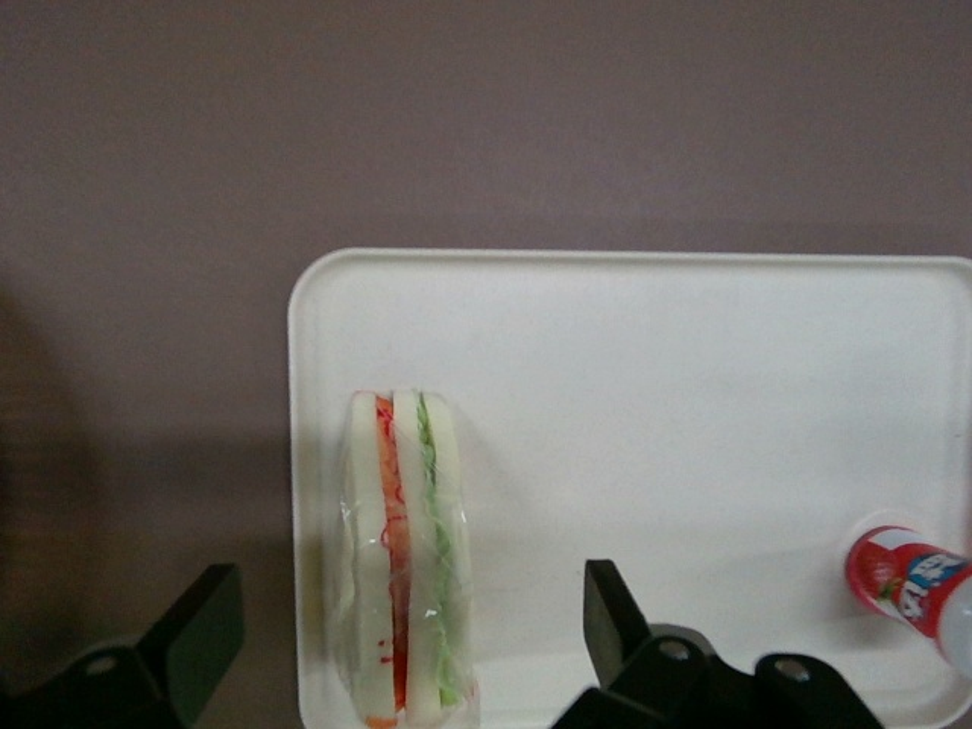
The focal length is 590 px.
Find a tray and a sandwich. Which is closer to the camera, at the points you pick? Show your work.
Tray: at (696, 421), depth ≈ 31.2 cm
Sandwich: at (406, 585), depth ≈ 22.9 cm
Compare the depths: 22.9 < 31.2
Closer: sandwich
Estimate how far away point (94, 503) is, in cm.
29.4
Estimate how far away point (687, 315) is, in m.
0.308
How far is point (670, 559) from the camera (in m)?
0.316
